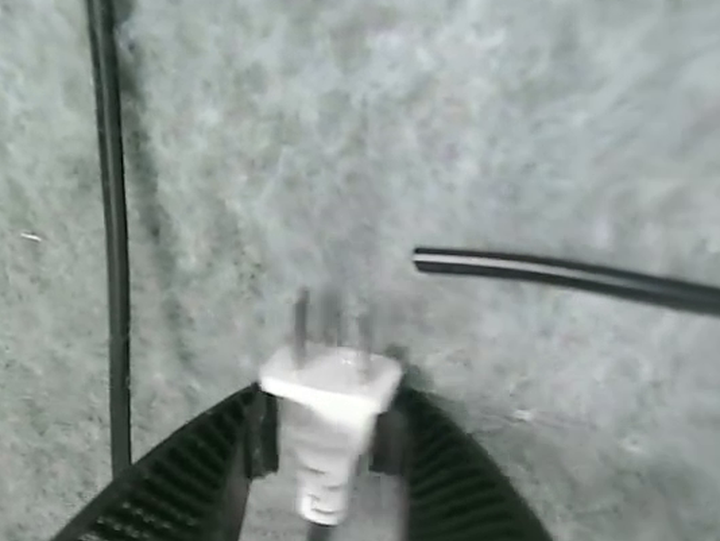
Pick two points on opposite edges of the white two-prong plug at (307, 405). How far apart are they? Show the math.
Physical span ~ 2.3 cm
Opposite edges: (260, 386), (372, 432)
Span in the image = sqrt((372 - 260)**2 + (432 - 386)**2) = 121 px
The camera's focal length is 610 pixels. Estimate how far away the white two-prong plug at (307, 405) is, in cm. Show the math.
Depth = focal length * physical span / span in the image = 610 * 2.3 / 121 = 11.6 cm
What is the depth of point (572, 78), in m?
0.093
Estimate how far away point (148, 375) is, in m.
0.152
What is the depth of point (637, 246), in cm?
10.1
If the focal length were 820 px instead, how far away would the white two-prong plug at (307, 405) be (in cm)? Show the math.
Depth = focal length * physical span / span in the image = 820 * 2.3 / 121 = 15.6 cm
